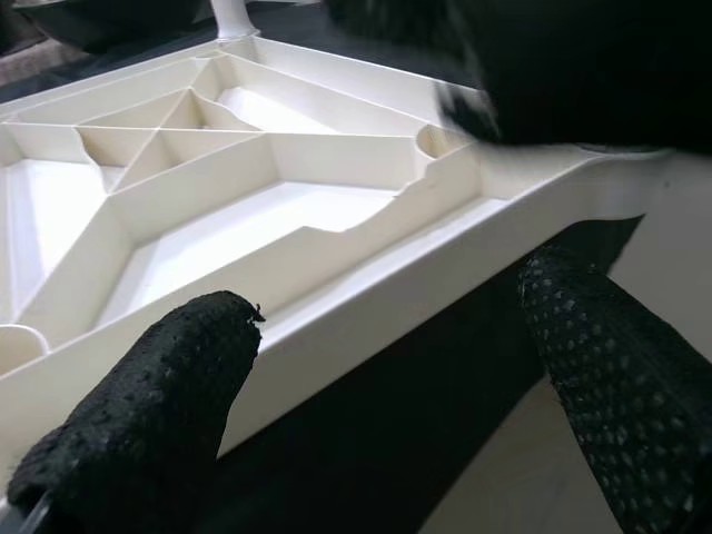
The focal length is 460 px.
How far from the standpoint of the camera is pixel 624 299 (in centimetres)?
7.7

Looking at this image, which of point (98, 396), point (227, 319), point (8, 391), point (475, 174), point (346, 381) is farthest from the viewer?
point (475, 174)

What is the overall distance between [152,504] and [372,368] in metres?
0.11

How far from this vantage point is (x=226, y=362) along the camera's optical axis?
0.267 ft

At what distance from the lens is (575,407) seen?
80mm

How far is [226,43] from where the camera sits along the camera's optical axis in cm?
44.3

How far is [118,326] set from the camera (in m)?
0.13

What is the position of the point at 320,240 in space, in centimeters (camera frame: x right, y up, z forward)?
(-1.6, 1.0, 17.3)

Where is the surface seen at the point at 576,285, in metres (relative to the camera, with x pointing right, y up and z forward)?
(0.040, -0.003, 0.084)

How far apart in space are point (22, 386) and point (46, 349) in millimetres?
21

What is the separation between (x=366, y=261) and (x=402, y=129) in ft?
0.33

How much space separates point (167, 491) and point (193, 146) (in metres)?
0.25

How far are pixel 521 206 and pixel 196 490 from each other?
0.490ft

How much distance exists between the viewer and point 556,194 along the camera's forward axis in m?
0.19

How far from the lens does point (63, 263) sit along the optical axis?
172 mm

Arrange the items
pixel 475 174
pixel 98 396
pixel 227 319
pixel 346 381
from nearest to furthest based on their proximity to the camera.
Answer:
1. pixel 98 396
2. pixel 227 319
3. pixel 346 381
4. pixel 475 174

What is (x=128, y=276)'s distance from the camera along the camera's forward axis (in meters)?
0.21

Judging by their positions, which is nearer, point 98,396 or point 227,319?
point 98,396

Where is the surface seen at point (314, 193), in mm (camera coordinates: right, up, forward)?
(-27, 40, 249)

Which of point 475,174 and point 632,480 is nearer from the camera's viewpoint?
point 632,480

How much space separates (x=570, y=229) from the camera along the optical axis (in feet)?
0.69

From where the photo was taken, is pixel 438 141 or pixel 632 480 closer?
pixel 632 480
